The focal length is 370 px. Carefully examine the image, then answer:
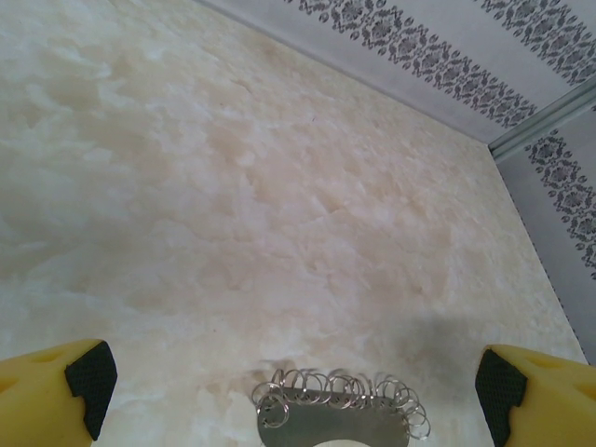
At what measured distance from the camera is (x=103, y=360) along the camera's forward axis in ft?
0.299

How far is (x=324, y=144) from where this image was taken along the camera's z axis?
450 millimetres

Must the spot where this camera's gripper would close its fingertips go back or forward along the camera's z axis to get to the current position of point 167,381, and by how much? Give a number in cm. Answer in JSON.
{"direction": "forward", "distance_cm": 14.2}

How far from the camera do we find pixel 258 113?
0.407 meters

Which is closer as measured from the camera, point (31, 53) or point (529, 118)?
point (31, 53)

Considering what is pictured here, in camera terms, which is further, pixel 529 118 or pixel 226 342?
pixel 529 118

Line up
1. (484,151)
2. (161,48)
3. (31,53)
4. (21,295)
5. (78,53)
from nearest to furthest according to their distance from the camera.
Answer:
(21,295)
(31,53)
(78,53)
(161,48)
(484,151)

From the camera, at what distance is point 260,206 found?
34.7 centimetres

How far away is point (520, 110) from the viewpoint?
0.751 metres

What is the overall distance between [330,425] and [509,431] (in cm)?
23.1

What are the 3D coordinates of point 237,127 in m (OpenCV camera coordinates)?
(-0.057, -0.103, 0.378)

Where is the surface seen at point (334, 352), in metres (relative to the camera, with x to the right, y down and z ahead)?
(0.038, 0.110, 0.319)

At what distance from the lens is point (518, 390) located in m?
0.078

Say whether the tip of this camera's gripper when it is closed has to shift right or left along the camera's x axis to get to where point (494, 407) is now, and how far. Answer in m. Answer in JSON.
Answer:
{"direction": "right", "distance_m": 0.048}

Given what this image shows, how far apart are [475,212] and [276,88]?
0.387 meters

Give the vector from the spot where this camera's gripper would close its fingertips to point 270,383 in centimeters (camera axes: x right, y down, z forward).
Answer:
(-1.7, 8.3, 17.9)

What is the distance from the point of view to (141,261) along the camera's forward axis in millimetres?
261

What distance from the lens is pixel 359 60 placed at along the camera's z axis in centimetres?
58.9

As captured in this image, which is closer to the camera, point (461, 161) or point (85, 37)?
point (85, 37)

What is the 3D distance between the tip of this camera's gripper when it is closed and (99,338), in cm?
18.2

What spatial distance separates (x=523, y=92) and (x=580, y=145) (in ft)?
0.513

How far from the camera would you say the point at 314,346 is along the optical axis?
1.017 feet

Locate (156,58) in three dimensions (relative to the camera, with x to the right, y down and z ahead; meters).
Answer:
(-0.133, -0.166, 0.359)

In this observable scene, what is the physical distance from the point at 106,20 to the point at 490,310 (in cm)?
56.1

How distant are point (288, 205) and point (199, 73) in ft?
0.554

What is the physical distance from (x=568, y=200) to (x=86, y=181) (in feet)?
2.737

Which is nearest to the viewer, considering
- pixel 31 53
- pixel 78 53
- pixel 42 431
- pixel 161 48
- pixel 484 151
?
pixel 42 431
